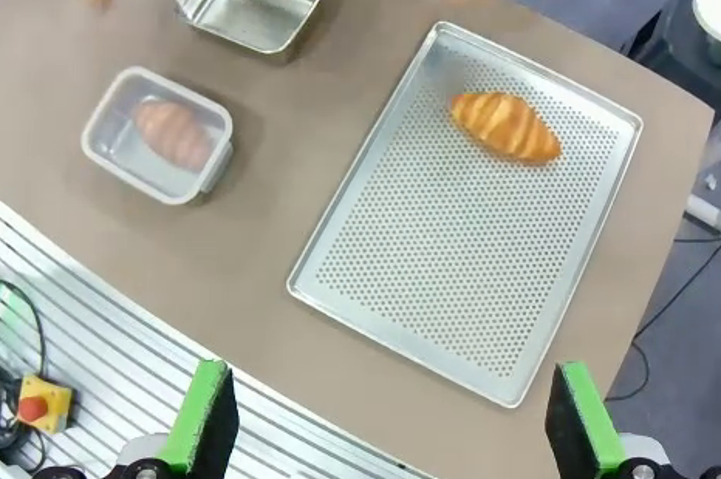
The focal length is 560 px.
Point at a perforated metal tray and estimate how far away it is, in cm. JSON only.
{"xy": [446, 251], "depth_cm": 66.1}
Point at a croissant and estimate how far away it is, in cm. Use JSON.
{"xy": [498, 119], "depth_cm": 64.4}
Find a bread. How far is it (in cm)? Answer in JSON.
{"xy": [167, 127], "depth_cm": 65.7}
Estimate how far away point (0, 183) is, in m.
0.697
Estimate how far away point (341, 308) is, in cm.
64.9
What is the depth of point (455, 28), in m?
0.710
